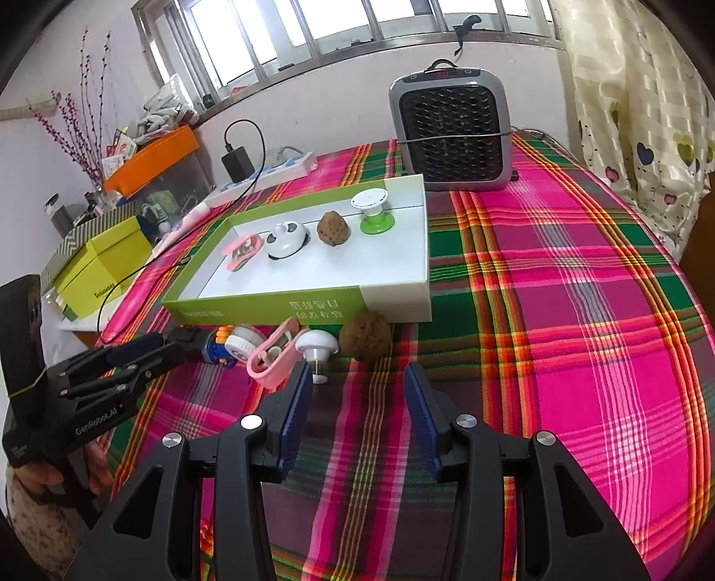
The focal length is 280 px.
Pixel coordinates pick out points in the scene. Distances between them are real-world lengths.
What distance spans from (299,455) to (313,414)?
0.025 metres

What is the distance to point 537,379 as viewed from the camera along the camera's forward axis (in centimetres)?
11.7

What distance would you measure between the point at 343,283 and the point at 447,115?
18.3 centimetres

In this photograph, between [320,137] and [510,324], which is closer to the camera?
[510,324]

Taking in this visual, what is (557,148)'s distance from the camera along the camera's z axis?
307mm

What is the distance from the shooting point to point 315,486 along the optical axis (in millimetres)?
114

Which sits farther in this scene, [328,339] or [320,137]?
[320,137]

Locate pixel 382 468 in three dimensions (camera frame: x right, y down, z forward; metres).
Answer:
(0.013, 0.081, 0.113)

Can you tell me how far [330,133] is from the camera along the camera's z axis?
0.536 metres

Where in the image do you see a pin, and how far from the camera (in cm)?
(317, 347), 15.2 cm

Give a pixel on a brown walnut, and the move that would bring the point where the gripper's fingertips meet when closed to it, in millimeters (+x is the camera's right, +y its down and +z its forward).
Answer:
[365,335], offset (4, -17, 14)

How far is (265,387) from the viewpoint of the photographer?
0.522 ft

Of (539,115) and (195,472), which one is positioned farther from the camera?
(539,115)

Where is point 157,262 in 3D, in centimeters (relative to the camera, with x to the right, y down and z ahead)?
(-36.1, -6.7, 40.3)

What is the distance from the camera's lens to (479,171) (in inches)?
8.95

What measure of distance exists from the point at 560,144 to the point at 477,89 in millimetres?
457

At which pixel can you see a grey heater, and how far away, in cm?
(452,130), 20.9 cm

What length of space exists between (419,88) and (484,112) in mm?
62

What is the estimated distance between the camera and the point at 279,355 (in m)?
0.158

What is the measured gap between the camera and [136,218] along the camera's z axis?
0.443 meters
